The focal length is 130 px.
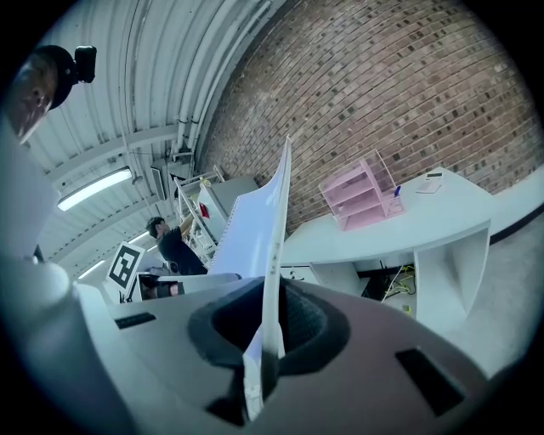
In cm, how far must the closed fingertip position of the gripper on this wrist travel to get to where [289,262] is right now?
68.0

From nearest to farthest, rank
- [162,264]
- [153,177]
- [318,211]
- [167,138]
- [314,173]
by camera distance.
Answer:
1. [162,264]
2. [314,173]
3. [318,211]
4. [167,138]
5. [153,177]

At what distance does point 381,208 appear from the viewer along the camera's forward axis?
0.530 meters

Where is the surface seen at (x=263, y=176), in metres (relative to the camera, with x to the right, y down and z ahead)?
(-0.087, -0.417, 1.335)

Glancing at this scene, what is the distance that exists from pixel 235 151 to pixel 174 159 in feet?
3.787

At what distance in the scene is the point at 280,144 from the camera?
40.87 inches

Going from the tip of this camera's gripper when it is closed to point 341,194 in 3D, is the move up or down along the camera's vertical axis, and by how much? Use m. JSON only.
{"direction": "up", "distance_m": 0.159}

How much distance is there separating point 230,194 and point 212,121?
1240mm

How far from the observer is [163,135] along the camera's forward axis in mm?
1247

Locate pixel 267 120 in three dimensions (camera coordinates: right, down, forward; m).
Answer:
(-0.035, -0.856, 0.999)

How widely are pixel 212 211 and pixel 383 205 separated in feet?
3.865

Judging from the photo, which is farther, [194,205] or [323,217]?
[194,205]

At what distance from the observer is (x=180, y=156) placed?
5.890ft

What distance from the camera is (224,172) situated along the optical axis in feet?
5.729

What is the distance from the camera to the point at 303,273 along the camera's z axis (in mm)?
739

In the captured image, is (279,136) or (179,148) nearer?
(279,136)

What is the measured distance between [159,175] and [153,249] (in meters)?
2.743

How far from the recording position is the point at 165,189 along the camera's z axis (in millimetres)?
2241

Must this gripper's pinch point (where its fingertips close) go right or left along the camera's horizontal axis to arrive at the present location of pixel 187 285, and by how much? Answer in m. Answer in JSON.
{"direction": "left", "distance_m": 0.083}

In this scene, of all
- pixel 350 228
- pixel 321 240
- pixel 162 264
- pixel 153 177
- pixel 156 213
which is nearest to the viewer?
pixel 162 264

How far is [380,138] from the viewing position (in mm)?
583

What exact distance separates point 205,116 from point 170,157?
94.1cm

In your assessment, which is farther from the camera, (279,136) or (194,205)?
(194,205)

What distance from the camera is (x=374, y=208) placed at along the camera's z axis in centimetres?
57.9

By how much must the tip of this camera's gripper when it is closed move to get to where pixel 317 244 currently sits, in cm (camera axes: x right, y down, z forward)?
(27.5, 11.5, 60.3)

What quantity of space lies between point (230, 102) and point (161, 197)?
2.638m

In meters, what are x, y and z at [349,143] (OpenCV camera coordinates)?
(0.528, -0.486, 0.717)
